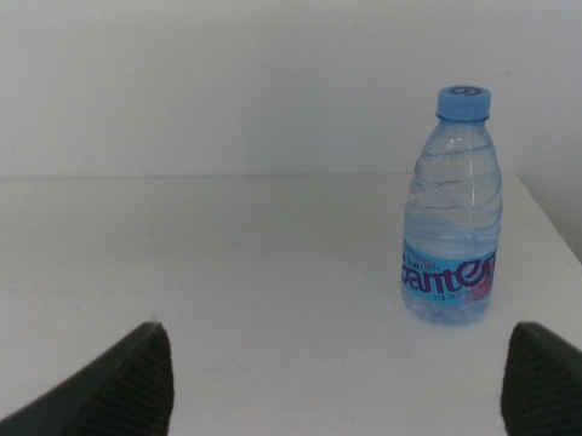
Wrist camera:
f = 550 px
- Is the blue cap positioned to the left or right of the gripper in this frame?
= right
- how far forward must the claw go to be level with the bottle
In centimetres, please.
= 24.3
- does the gripper need to shift right to line up with the bottle
= yes
- Self-check: in my camera frame, up or down to aim at the blue cap?
= up
- How far does the arm still need to advance before the fingertips are even with the blue cap, in centimetres?
= 24.1
